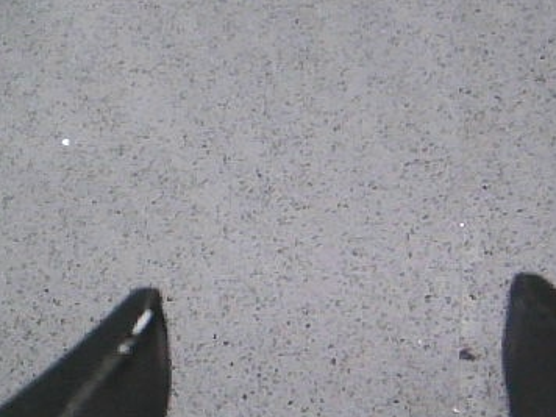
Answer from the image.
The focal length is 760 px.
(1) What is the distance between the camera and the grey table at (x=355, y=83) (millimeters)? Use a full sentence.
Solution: The distance from the camera to the grey table at (x=355, y=83) is 451 millimetres.
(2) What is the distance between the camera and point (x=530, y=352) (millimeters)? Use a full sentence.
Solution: The distance from the camera to point (x=530, y=352) is 106 millimetres.
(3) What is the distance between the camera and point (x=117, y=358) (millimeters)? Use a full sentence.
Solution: The distance from the camera to point (x=117, y=358) is 96 millimetres.
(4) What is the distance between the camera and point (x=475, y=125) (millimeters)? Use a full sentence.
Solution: The distance from the camera to point (x=475, y=125) is 411 millimetres.
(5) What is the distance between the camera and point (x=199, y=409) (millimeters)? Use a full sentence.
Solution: The distance from the camera to point (x=199, y=409) is 394 millimetres.
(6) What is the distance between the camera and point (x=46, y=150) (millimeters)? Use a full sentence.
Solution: The distance from the camera to point (x=46, y=150) is 505 millimetres.
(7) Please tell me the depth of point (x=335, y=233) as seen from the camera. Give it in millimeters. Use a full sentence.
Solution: The estimated depth of point (x=335, y=233) from the camera is 411 millimetres.
